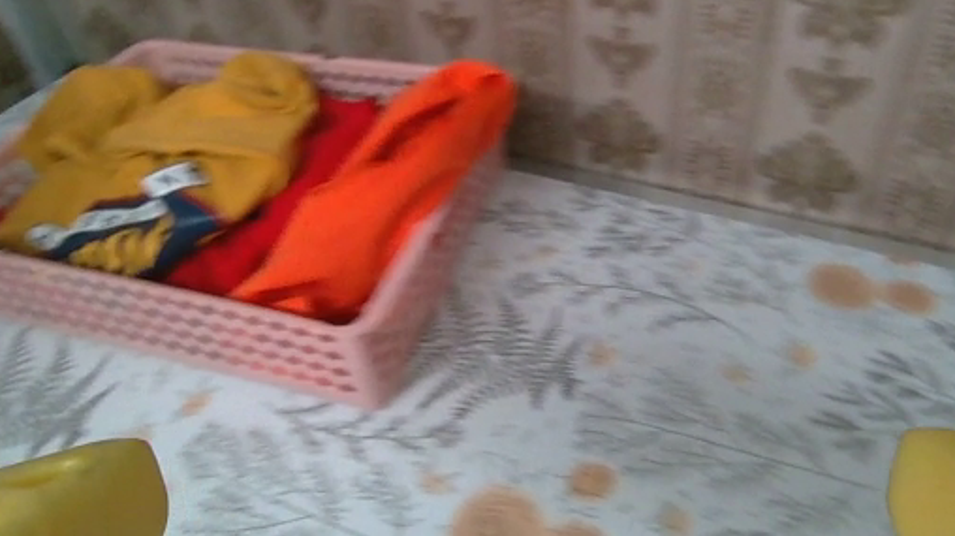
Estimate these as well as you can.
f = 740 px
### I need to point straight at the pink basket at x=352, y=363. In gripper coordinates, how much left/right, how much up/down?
left 8.7 cm / down 17.4 cm

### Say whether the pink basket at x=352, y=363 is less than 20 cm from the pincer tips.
nope

